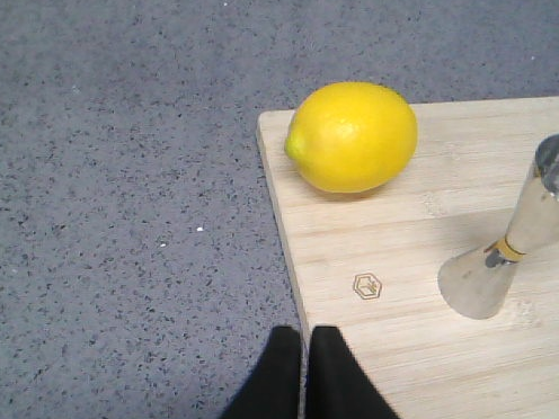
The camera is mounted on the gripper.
distance the spot at <557, 183> and the spot at <123, 229>
A: 113.7 cm
B: 23.8 cm
C: 52.1 cm
Answer:
B
distance the spot at <530, 202> and the spot at <223, 393>
A: 28.2 cm
B: 18.0 cm
Answer:
B
distance the spot at <86, 260> and the spot at <215, 256>
A: 7.3 cm
B: 13.5 cm
Answer:
A
